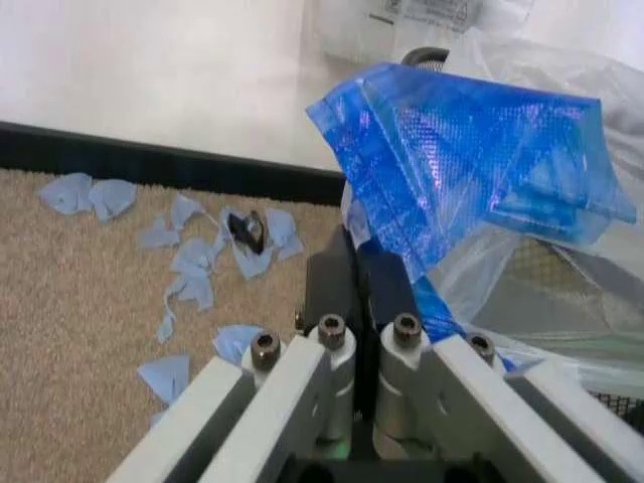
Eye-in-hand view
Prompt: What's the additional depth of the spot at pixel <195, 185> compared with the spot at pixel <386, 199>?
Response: 36.1 cm

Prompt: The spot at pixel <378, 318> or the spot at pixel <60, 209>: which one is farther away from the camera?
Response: the spot at pixel <60, 209>

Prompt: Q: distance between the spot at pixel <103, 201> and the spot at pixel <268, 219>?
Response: 21.4 cm

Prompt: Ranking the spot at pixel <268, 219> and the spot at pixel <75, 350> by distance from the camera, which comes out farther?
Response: the spot at pixel <268, 219>

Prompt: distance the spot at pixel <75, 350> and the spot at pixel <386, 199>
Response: 34.3 cm

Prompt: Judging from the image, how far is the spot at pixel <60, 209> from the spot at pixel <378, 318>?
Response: 45.9 cm

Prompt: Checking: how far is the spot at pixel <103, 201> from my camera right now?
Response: 41.5 cm

